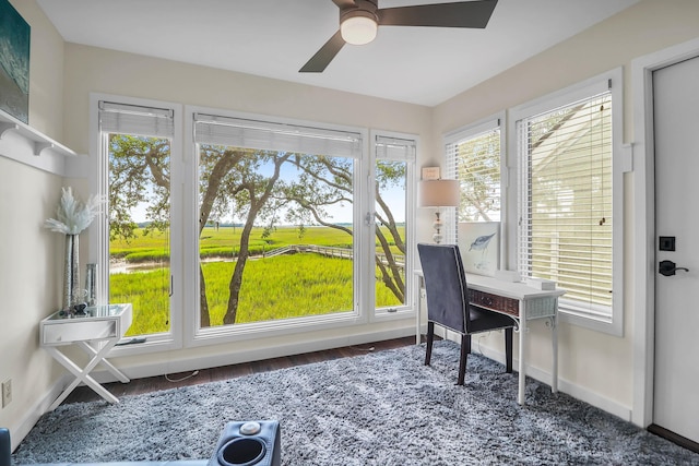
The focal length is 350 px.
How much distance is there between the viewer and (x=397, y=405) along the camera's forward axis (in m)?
2.32

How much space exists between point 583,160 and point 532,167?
43 cm

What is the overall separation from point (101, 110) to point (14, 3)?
0.79m

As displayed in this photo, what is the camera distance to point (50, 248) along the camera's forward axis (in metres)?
2.39

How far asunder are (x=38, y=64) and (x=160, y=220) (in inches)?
48.4

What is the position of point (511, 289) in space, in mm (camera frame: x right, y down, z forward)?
(1149, 402, 2471)

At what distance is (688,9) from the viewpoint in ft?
6.19

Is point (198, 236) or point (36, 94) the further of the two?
point (198, 236)

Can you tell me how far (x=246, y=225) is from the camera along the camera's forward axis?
330 centimetres

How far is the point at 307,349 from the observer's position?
11.0 feet

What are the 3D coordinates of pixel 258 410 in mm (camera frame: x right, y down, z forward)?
(-590, 1151, 2256)

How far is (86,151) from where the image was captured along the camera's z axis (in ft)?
8.54

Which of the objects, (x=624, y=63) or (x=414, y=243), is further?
(x=414, y=243)

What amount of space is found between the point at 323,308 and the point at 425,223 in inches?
57.2

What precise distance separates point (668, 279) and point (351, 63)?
263 centimetres

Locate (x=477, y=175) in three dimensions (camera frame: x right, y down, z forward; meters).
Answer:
(1.24, -0.56, 3.38)

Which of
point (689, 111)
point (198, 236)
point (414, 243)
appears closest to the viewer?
point (689, 111)

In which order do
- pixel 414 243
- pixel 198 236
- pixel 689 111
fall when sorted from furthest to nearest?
1. pixel 414 243
2. pixel 198 236
3. pixel 689 111

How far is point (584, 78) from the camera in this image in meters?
2.40

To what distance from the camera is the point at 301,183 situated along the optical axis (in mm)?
3498

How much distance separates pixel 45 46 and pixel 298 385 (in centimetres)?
285

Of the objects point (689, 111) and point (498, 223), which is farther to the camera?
point (498, 223)

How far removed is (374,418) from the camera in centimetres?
217
